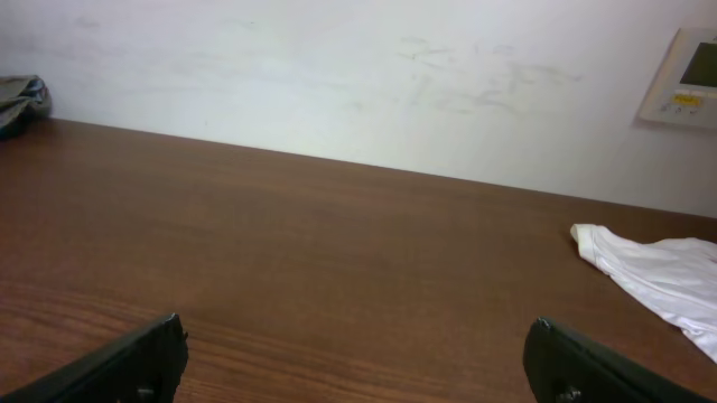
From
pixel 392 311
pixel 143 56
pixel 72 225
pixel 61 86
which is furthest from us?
pixel 61 86

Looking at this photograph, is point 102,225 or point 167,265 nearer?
point 167,265

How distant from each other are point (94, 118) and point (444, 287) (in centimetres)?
69.5

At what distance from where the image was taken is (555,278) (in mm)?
411

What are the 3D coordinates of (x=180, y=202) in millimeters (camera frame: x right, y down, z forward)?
(-226, 2, 469)

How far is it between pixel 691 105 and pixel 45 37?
3.336ft

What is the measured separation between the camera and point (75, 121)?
676 millimetres

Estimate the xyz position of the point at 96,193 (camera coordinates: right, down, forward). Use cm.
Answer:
(-33.5, -0.9, 46.7)

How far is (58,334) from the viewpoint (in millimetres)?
283

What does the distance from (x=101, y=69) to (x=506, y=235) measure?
0.71m

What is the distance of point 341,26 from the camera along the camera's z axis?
539mm

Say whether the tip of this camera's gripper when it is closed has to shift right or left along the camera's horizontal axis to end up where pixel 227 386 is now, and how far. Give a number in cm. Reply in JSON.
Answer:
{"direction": "left", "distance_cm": 9.2}

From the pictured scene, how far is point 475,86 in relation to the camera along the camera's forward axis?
554mm

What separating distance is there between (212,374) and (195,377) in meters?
0.01

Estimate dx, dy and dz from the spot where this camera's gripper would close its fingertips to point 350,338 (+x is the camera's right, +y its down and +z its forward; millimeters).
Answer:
(-4, 83, 214)

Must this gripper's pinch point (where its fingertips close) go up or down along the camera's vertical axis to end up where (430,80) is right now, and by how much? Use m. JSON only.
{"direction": "up", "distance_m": 0.220}

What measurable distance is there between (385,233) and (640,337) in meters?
0.28

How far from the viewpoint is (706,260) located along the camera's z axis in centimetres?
46.3

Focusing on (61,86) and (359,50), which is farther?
(61,86)

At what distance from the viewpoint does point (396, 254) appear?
41.9 centimetres

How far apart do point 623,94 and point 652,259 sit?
242 mm

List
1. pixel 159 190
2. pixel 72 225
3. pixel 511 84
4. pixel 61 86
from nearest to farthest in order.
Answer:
pixel 72 225, pixel 159 190, pixel 511 84, pixel 61 86

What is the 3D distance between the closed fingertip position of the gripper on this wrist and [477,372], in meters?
0.24

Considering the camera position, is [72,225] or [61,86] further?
[61,86]

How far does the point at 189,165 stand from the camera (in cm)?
56.6

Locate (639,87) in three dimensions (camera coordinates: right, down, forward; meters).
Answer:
(0.412, -0.163, 0.522)

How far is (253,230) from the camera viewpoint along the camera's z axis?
43.3 cm
